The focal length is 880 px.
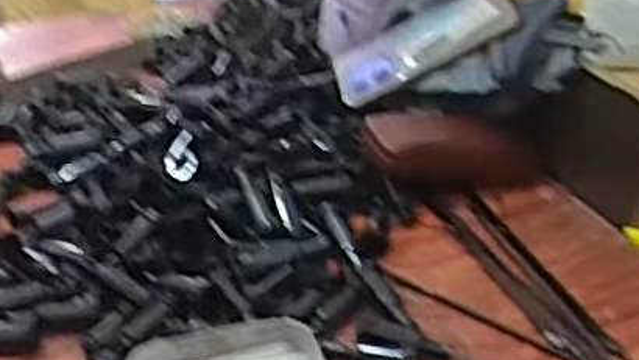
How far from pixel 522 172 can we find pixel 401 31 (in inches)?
6.68

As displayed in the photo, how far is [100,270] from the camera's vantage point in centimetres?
62.6

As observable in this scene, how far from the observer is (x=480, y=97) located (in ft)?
2.440

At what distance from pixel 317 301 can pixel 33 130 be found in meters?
0.337

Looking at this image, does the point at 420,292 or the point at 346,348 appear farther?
the point at 420,292

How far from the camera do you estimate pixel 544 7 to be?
2.405ft

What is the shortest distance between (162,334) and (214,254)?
0.093 m

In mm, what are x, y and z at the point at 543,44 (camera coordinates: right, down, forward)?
(178, -108, 732)

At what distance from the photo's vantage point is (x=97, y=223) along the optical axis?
2.226 feet

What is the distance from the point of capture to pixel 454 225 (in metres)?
0.708

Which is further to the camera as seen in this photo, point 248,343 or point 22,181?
point 22,181

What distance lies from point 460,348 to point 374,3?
0.375m

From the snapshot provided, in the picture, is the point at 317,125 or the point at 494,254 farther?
the point at 317,125

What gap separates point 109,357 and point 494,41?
1.338 feet

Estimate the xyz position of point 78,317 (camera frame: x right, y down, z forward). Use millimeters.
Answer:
(-169, 96, 599)

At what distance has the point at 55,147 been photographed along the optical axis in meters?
0.760

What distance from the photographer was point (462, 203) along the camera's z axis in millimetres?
723

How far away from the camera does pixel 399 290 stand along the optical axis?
2.106ft

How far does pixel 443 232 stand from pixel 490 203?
7.0 cm

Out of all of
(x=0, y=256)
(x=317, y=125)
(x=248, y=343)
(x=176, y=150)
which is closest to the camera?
(x=248, y=343)

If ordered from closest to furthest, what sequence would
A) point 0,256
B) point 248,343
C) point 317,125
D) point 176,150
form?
point 248,343 < point 0,256 < point 176,150 < point 317,125

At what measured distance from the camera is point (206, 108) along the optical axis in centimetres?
75.3

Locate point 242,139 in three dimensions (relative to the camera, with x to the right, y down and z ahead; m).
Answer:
(-0.064, -0.033, 0.725)
